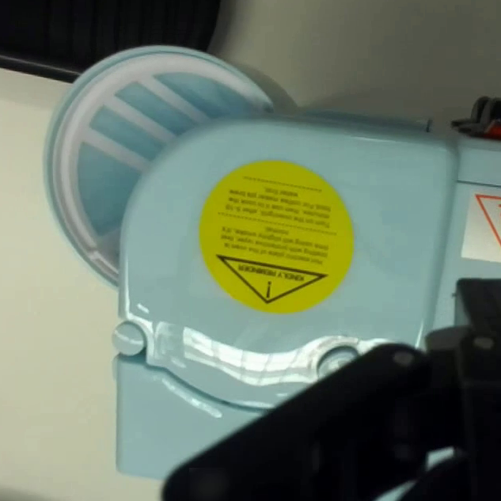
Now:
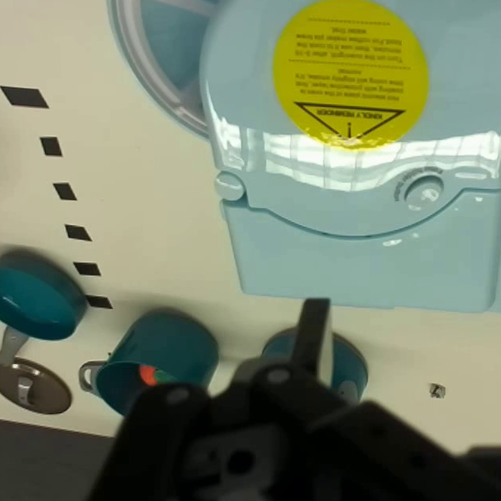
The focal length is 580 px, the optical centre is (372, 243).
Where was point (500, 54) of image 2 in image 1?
[422, 230]
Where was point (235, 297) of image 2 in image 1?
[107, 499]
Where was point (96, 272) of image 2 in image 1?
out of view
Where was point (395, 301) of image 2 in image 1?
hidden
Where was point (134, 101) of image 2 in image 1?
[48, 263]
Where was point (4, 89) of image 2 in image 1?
out of view
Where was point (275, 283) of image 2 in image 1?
[156, 461]
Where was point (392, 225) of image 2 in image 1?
hidden
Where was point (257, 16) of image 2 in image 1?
[194, 168]
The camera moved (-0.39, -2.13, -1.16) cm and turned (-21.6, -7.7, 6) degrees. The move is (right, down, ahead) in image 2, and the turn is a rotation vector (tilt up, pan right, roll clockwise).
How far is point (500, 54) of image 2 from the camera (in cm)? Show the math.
In image 1: (422, 230)
Lens distortion: small
With the camera's turn undone = (422, 230) rotated by (21.6, 7.7, -6) degrees = (497, -15)
Parallax in y = -15 - 54 = -69 px
Pixels from centre = -15 - 243 = -258 px
Depth = (focal length * move down - pixels from centre * move ahead) / parallax = (580 * (-2.13) - (-258) * (-1.16)) / (-69) = (-1235.4 - 299.28) / (-69) = -1534.68 / (-69) = 22.2 cm
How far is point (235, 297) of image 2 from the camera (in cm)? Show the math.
In image 1: (107, 499)
Lens distortion: small
With the camera's turn undone = (107, 499) rotated by (21.6, 7.7, -6) degrees = (229, 278)
Parallax in y = 278 - 297 = -19 px
Pixels from centre = 278 - 243 = 35 px
Depth = (focal length * move down - pixels from centre * move ahead) / parallax = (580 * (-2.13) - 35 * (-1.16)) / (-19) = (-1235.4 - (-40.6)) / (-19) = -1194.8 / (-19) = 62.9 cm
